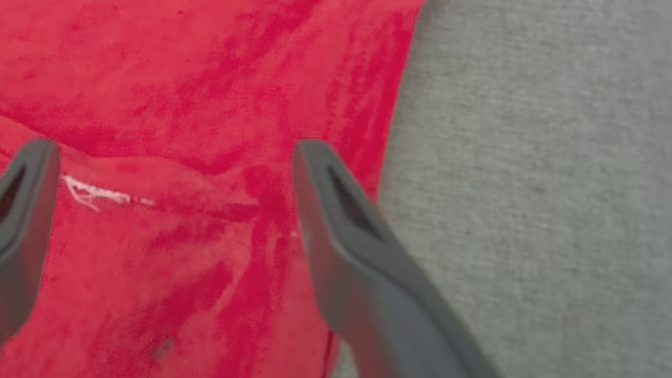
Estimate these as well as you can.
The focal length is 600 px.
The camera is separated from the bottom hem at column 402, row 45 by 6.8 inches.
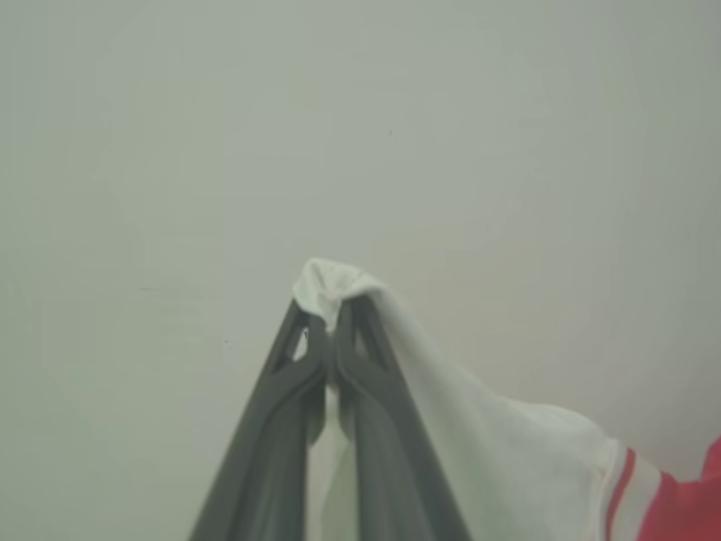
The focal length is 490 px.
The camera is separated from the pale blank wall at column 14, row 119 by 11.5 inches.
